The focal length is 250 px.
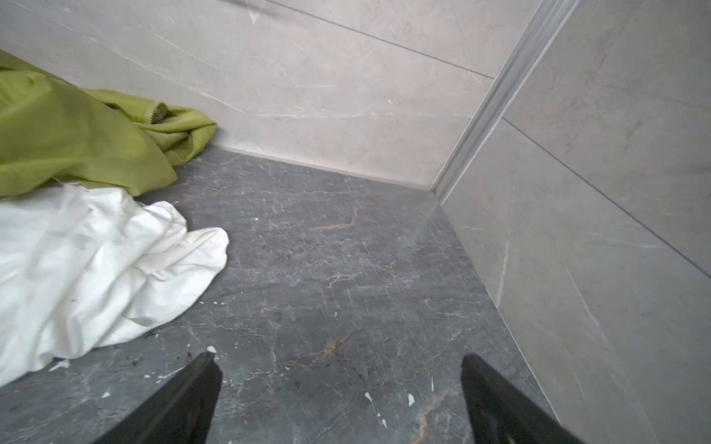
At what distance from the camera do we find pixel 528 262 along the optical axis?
0.394 m

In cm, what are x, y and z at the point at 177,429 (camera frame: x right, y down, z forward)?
(-4.7, 5.6, 7.2)

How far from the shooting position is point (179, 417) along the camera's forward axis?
71mm

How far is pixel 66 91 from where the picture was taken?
23.1cm

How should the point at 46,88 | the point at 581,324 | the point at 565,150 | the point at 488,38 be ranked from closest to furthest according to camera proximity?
1. the point at 46,88
2. the point at 581,324
3. the point at 565,150
4. the point at 488,38

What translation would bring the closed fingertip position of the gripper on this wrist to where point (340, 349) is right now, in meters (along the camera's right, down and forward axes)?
(0.001, 0.083, 0.184)

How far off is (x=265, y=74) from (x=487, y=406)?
0.487m

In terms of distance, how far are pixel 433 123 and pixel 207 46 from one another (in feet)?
1.369

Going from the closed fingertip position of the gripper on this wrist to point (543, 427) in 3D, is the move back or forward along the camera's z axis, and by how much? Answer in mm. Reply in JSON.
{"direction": "back", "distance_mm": 35}

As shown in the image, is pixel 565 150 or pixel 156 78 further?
pixel 156 78

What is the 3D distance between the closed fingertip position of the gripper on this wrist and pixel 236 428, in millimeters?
184

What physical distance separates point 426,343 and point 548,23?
50.6 cm

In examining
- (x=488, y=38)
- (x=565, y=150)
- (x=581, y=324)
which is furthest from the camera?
(x=488, y=38)

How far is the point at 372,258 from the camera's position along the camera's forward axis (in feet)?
1.262

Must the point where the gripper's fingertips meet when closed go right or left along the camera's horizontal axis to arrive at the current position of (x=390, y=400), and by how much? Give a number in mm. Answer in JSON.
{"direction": "right", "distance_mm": 52}

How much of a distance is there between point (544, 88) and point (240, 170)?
527 millimetres

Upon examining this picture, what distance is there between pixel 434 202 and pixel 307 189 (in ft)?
0.930

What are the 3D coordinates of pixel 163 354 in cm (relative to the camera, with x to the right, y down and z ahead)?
(-16.4, 11.6, 23.2)

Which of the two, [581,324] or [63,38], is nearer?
[581,324]

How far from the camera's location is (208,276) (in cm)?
28.1

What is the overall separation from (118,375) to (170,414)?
21.6cm

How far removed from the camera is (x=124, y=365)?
21.8cm

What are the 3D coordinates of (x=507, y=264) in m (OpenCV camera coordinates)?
(0.283, 0.069, 0.424)

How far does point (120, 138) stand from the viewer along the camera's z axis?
27.7cm

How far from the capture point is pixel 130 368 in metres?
0.218

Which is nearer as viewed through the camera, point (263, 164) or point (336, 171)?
point (263, 164)

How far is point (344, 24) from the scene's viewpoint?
1.277 feet
